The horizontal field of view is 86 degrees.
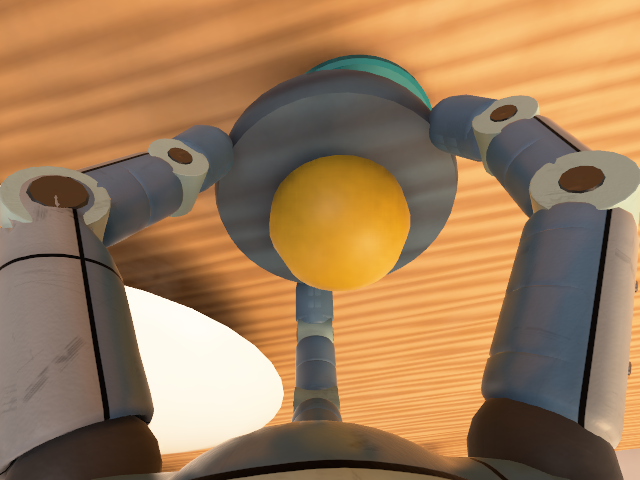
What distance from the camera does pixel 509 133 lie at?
8.6 cm

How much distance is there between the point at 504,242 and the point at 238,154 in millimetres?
221

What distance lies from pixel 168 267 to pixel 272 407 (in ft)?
0.49

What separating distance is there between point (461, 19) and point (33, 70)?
203mm

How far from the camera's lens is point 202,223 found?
23.3 cm

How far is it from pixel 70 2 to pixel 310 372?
187 millimetres

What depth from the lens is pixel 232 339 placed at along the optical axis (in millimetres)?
224

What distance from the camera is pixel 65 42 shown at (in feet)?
0.52

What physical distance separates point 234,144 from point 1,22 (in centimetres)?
13.3

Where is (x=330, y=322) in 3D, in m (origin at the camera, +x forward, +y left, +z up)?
(0.159, -0.005, -0.038)

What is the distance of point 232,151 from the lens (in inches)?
4.56

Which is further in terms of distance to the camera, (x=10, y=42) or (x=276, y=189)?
(x=10, y=42)

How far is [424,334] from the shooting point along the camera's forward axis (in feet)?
1.12

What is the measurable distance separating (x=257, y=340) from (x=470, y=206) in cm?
22.8

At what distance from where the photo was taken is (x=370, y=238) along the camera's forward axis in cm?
10.8

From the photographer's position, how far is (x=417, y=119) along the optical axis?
0.11m

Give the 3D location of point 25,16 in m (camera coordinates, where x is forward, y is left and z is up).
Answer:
(0.150, 0.128, 0.097)

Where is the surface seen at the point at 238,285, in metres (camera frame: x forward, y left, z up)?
(0.279, 0.066, -0.037)

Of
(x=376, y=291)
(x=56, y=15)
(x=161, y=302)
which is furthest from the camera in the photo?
(x=376, y=291)

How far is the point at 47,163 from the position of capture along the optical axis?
0.20 meters

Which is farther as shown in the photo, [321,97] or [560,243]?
[321,97]

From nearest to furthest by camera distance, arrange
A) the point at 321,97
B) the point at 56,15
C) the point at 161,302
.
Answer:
the point at 321,97 → the point at 56,15 → the point at 161,302

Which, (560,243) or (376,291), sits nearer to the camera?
(560,243)
